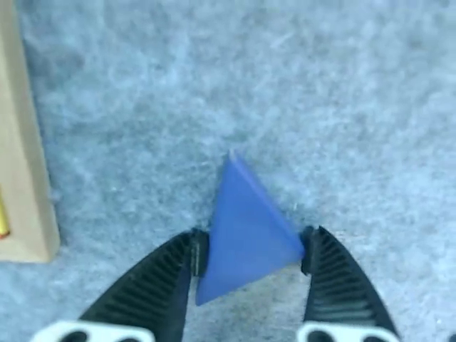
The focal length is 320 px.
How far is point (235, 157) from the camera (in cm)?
9.7
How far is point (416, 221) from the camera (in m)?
0.11
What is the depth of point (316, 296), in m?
0.09
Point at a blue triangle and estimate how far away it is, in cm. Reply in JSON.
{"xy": [254, 242], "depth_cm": 10.5}
